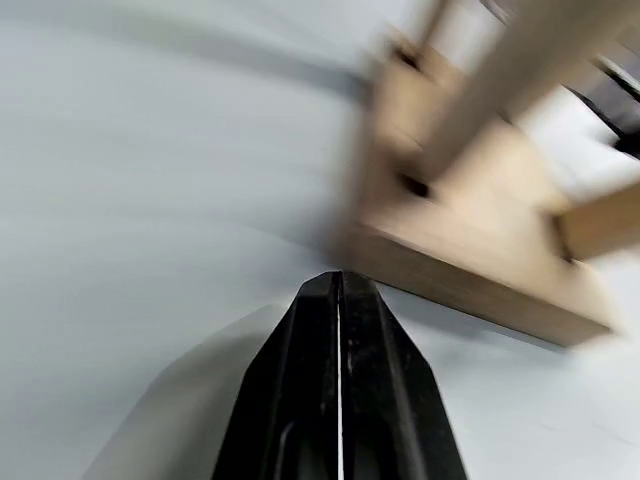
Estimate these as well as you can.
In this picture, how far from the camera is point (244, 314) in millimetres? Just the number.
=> 94
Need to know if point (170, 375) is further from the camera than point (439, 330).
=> no
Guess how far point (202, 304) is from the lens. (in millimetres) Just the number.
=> 91
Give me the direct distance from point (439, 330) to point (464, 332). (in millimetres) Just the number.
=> 15
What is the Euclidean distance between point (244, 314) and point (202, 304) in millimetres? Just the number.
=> 13
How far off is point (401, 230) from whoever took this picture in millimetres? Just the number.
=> 101
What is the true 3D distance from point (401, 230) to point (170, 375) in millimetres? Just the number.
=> 80
